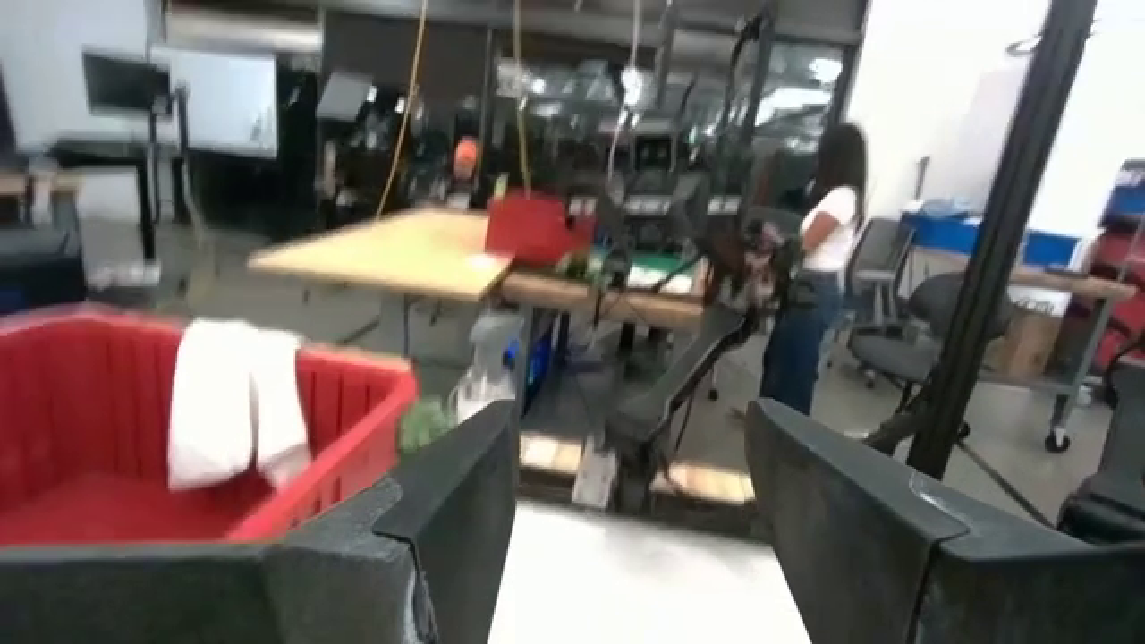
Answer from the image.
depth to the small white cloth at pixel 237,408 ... 65.1 cm
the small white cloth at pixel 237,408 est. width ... 14.8 cm
